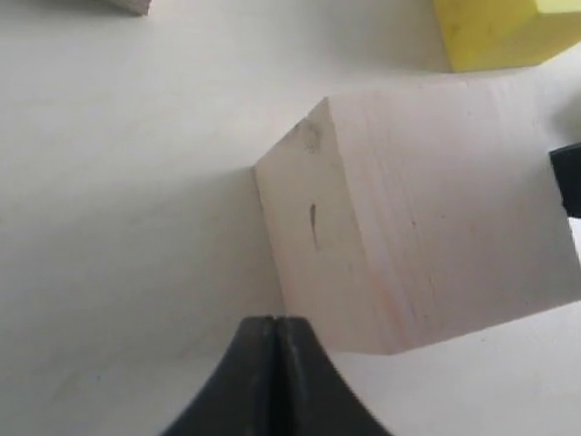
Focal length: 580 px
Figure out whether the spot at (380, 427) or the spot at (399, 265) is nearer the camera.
the spot at (380, 427)
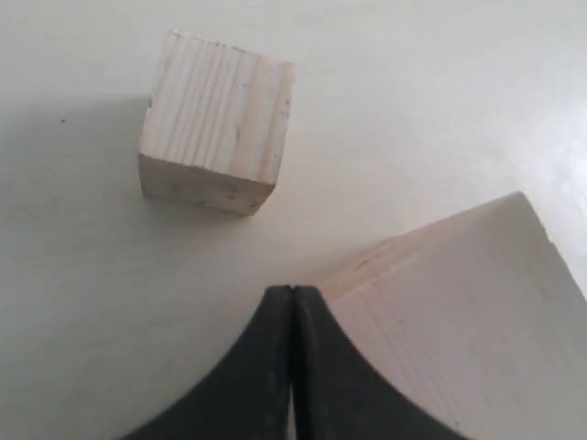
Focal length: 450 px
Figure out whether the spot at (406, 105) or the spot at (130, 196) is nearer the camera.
the spot at (130, 196)
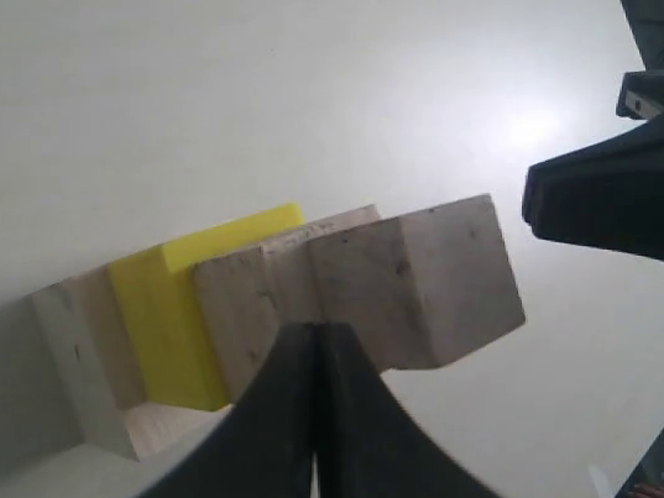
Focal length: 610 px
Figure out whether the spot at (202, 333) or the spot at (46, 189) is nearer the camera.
the spot at (202, 333)
